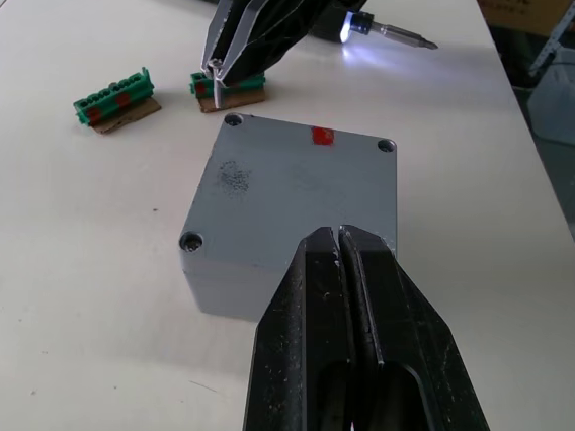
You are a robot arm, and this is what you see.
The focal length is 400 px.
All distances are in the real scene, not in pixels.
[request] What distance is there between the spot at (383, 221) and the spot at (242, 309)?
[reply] That's roughly 6.9 cm.
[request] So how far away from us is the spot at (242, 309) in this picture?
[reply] Roughly 16.9 cm from the viewpoint.
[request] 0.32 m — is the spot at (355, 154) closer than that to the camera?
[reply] yes
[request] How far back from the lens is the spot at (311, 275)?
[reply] 7.2 cm, roughly.
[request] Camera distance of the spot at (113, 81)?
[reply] Roughly 26.0 cm from the viewpoint.
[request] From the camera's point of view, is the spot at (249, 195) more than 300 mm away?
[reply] no
